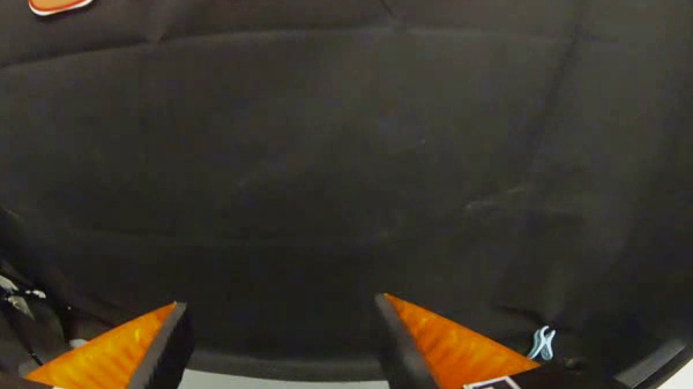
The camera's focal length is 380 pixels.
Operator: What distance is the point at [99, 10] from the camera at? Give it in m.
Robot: 0.376 m
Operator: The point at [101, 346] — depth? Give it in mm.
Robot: 98 mm
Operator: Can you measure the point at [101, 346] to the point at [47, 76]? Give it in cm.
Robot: 56.1 cm
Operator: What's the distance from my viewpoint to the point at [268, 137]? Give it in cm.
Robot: 53.2 cm
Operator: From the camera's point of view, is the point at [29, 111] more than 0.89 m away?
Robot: no
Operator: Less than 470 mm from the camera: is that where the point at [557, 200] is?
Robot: no
